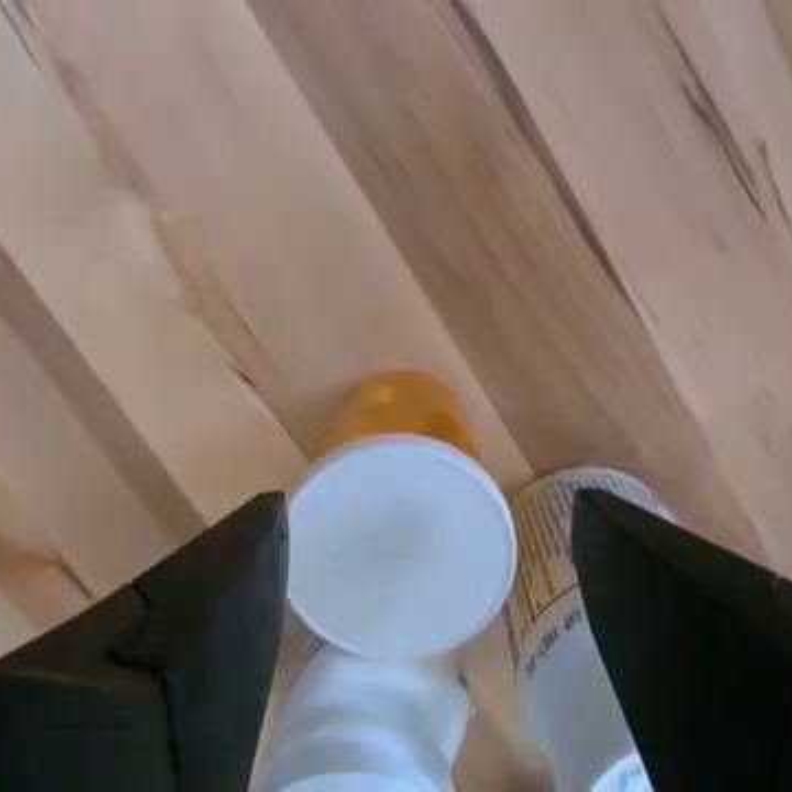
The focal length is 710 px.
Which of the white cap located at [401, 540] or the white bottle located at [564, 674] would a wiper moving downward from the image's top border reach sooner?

the white cap

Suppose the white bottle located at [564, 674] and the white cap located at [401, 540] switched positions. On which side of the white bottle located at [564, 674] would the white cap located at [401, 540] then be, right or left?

right

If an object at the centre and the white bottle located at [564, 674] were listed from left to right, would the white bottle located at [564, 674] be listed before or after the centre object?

after

